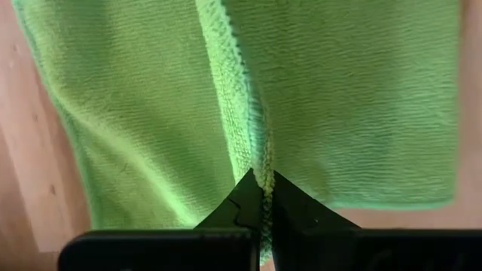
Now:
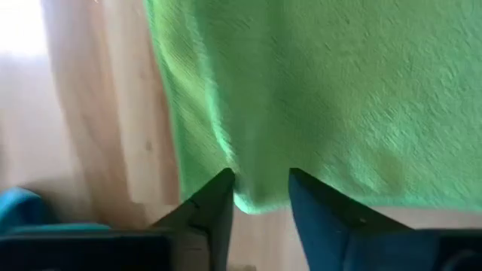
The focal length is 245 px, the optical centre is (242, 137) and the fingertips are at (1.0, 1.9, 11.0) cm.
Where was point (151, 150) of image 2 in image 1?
[55, 194]
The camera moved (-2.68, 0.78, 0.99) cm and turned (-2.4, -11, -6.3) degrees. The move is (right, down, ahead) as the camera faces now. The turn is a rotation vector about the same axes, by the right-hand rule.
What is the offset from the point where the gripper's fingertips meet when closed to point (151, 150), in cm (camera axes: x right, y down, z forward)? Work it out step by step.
Match in image 1: (55, 194)
Lens distortion: small
With the camera's turn undone = (55, 194) rotated by (2.4, 11, 6.3) degrees = (118, 162)
Shift in x = 118 - 151 = -33 px
Pixels from centre = 118 - 242 = -124 px
Depth = (focal length * move right - pixels from centre * move ahead) / shift = (245 * (-2.68) - (-124) * 0.99) / (-33) = (-656.6 - (-122.76)) / (-33) = -533.84 / (-33) = 16.2 cm
Right of the camera = (x - centre x) * depth / focal length = (151 - 242) * 16.2 / 245 = -6.0 cm
Down from the camera = (y - centre y) * depth / focal length = (150 - 137) * 16.2 / 245 = 0.9 cm
Offset = (right, down, depth) - fingertips = (-6.0, 0.9, 16.2) - (1.0, 1.9, 11.0) = (-7.0, -1.0, 5.2) cm
Between the fingers? no
